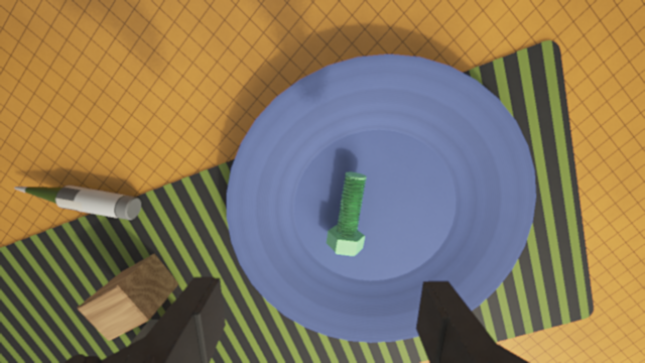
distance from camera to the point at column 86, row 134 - 20.8 cm
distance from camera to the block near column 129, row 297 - 19.4 cm
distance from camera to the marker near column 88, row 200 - 20.3 cm
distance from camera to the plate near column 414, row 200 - 21.1 cm
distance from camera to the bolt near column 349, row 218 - 19.5 cm
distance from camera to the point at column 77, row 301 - 24.8 cm
